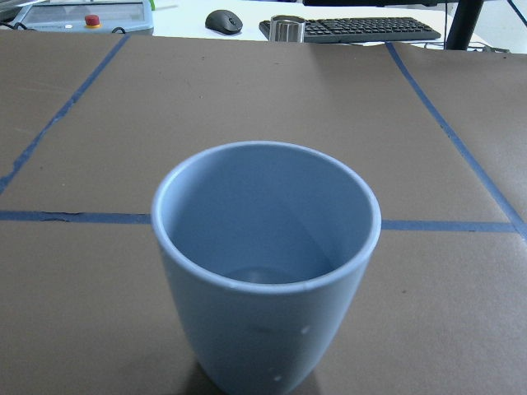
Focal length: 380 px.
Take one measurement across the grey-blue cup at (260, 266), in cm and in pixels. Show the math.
Actual size ≈ 7.4 cm
Endpoints: (172, 291), (379, 234)
Apparent size = sqrt((379 - 172)^2 + (291 - 234)^2) = 215 px
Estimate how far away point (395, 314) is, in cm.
22.5
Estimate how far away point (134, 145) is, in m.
0.35
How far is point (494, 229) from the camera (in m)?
0.29
